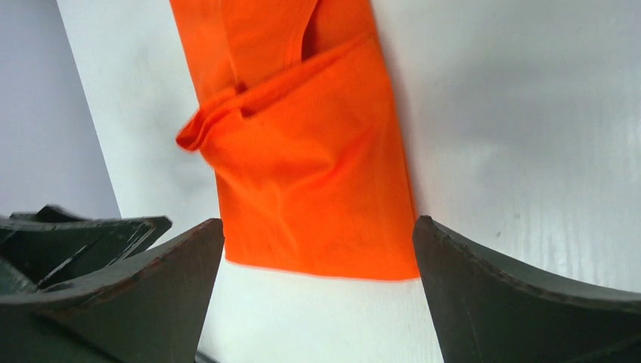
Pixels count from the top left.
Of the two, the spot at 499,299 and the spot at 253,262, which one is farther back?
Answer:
the spot at 253,262
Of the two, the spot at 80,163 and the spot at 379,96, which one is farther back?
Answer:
the spot at 80,163
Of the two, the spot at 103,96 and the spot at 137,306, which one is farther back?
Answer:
the spot at 103,96
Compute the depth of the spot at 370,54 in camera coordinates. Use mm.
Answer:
221 mm
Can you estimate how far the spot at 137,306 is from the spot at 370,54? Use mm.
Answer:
201 mm
